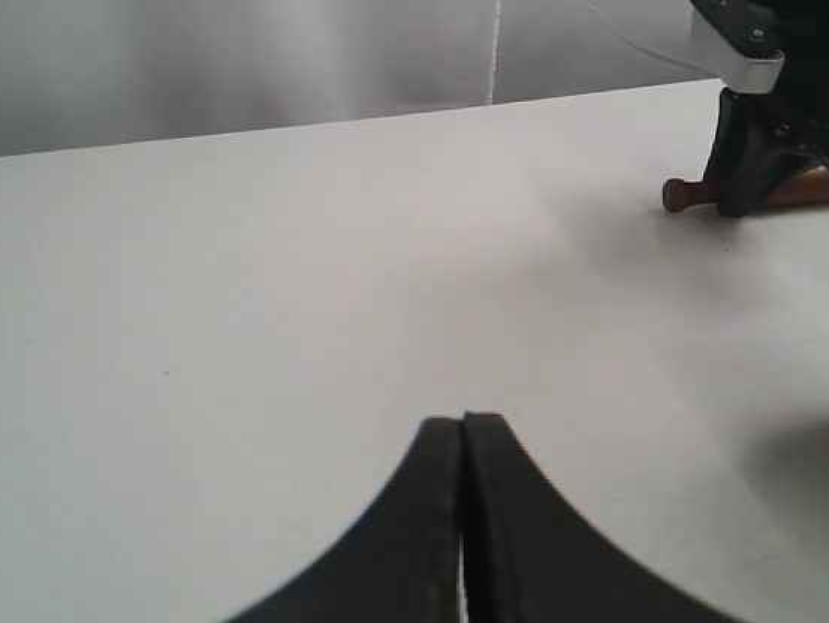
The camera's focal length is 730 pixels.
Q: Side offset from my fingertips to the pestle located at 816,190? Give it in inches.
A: right by 9.2 inches
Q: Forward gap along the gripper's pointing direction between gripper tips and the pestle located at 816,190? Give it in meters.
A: 0.379 meters
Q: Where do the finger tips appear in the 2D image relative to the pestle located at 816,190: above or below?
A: below
